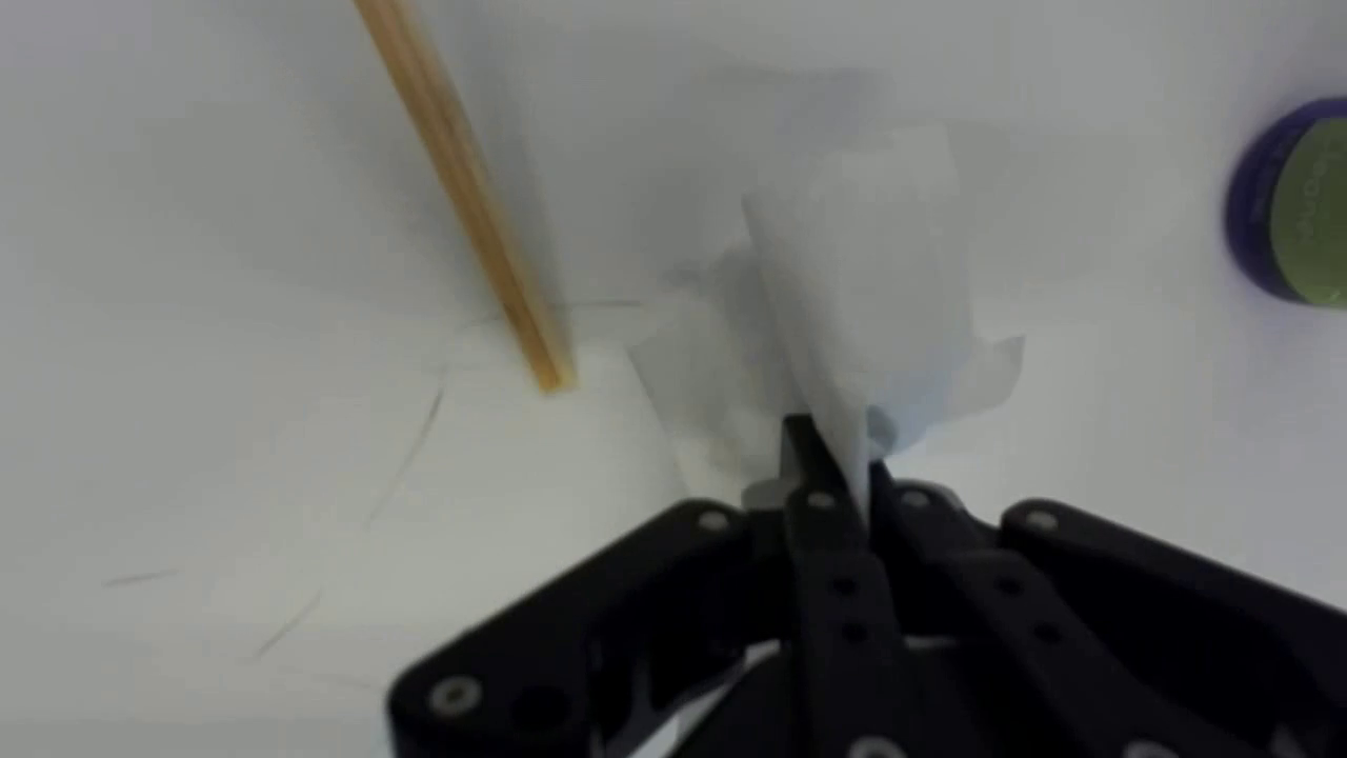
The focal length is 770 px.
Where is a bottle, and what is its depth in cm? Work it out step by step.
Pixel: (1288, 187)
Opposite edges: (1286, 117), (1286, 298)
Span in the image = 298 - 117 = 181 px
Real span ≈ 4.4 cm
Distance from the camera = focal length × real span / span in the image = 770 × 4.4 / 181 = 18.7 cm
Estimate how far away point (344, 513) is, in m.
0.192
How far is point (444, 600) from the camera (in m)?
0.199
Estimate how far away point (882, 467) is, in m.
0.142
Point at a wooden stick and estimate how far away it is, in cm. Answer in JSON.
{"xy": [423, 82], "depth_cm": 17.0}
